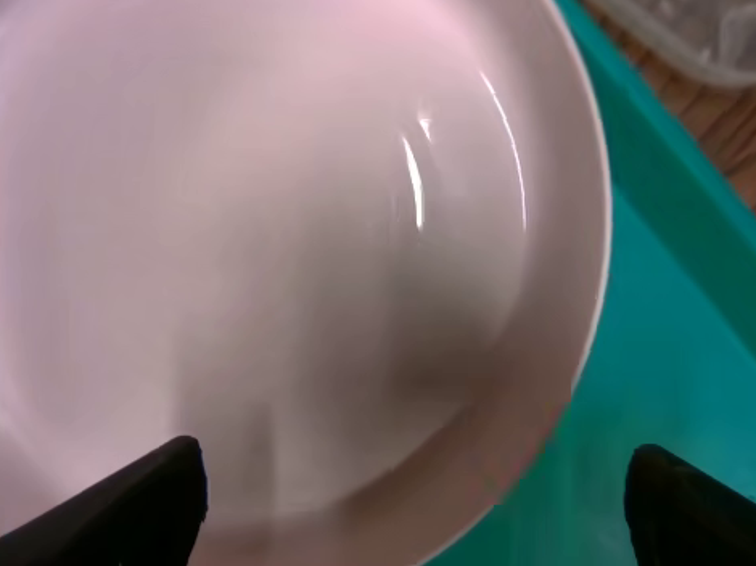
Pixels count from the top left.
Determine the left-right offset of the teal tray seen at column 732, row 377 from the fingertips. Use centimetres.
8.8 centimetres to the right

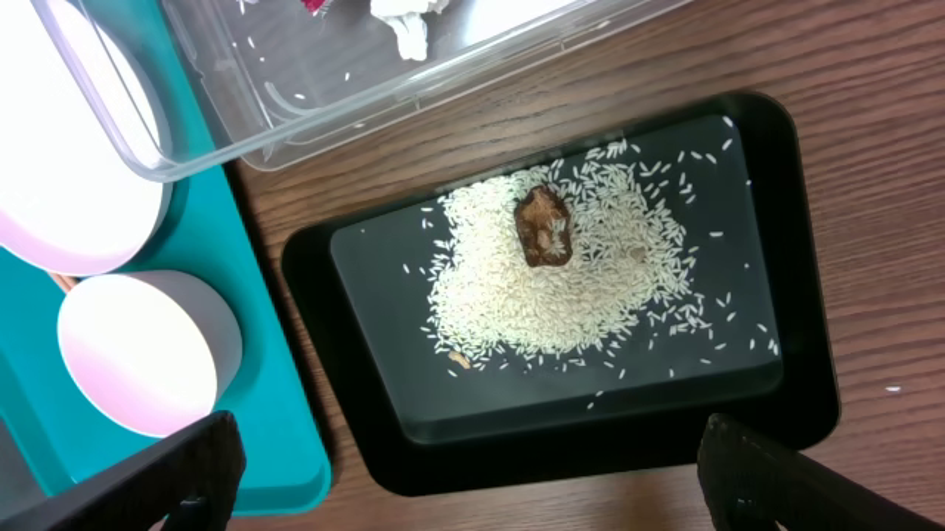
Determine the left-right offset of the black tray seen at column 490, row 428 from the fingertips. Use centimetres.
1.4 centimetres to the right

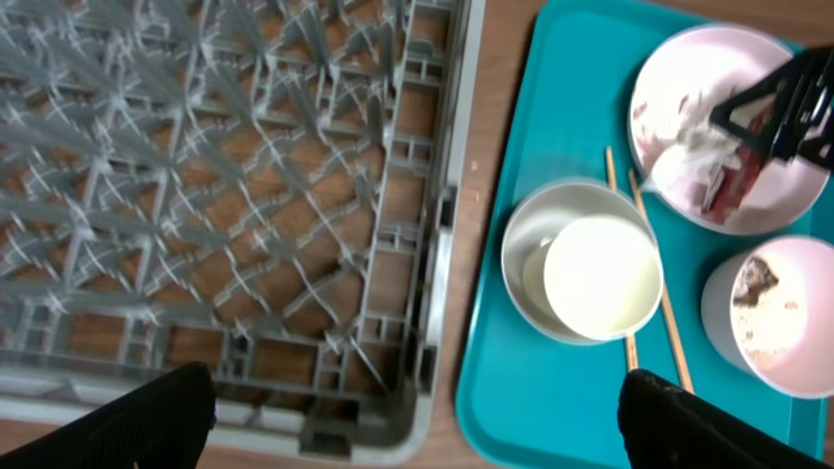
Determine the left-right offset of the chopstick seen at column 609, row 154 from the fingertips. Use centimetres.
16.7 centimetres to the right

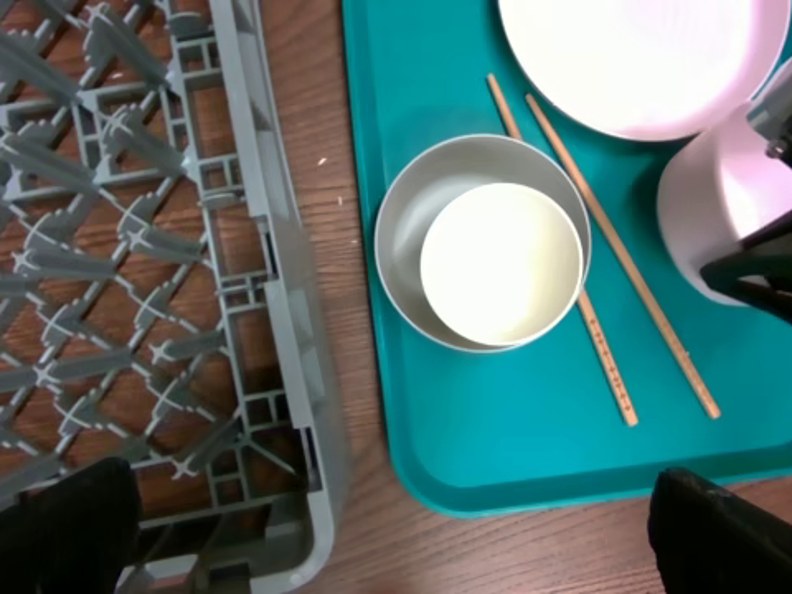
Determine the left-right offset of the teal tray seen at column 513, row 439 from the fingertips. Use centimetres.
7.6 centimetres to the right

